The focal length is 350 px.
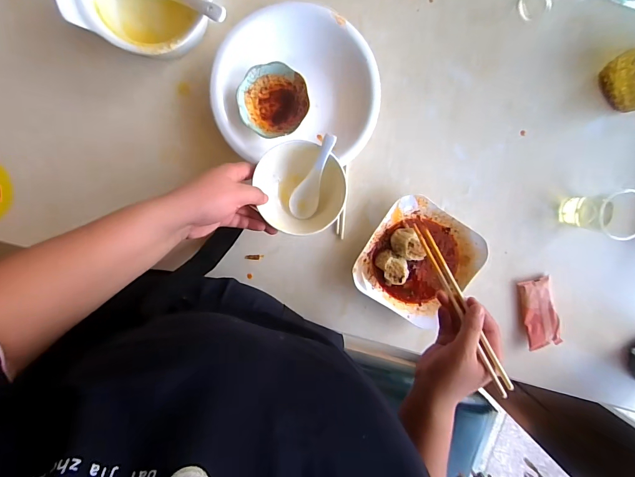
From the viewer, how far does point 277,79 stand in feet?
1.582

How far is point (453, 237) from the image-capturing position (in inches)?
21.12

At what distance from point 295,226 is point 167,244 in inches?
6.53

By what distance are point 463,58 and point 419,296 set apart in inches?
14.19

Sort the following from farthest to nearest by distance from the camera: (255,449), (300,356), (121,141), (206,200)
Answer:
(121,141) > (206,200) > (300,356) > (255,449)

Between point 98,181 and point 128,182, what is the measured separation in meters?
0.042

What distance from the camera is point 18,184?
0.501m

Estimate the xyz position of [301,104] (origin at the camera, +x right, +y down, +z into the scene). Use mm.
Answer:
(-21, -183, 477)

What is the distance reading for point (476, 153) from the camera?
21.26 inches

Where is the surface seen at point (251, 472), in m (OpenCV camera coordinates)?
(-0.032, 0.114, 0.172)

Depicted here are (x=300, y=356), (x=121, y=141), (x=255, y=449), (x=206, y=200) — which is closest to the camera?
(x=255, y=449)

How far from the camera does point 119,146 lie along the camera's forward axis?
0.496 m

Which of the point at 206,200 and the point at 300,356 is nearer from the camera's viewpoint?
the point at 300,356

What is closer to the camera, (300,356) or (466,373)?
(300,356)

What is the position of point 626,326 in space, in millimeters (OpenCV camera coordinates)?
(507, 144, 579)

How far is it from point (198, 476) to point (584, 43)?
26.88 inches

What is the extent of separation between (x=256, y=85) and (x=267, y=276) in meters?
0.275

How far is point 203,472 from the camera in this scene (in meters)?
0.159

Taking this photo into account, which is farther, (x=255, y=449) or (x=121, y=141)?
(x=121, y=141)

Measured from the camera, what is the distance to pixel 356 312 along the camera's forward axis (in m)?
0.559

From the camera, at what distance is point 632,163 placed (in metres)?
0.537

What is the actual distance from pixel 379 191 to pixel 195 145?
278 mm

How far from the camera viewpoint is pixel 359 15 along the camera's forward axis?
0.495 m
